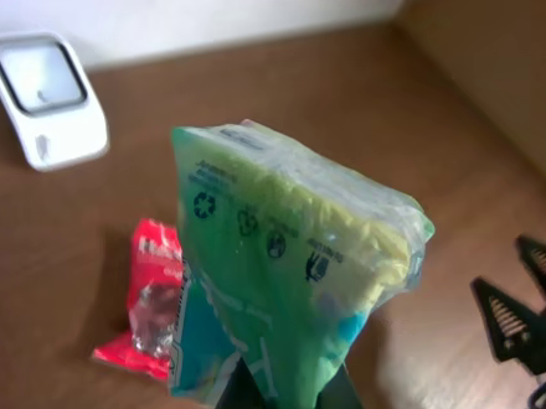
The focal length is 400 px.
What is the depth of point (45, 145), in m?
0.435
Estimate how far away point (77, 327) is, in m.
0.392
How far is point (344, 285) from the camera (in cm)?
7.1
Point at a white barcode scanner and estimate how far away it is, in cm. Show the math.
Position in the image: (40, 81)
Edge pixels: (7, 113), (86, 78)
Apparent size = √((86 - 7)² + (113 - 78)²) = 86 px
Actual size ≈ 9.0 cm
Depth = focal length × actual size / apparent size = 400 × 9.0 / 86 = 41.9 cm
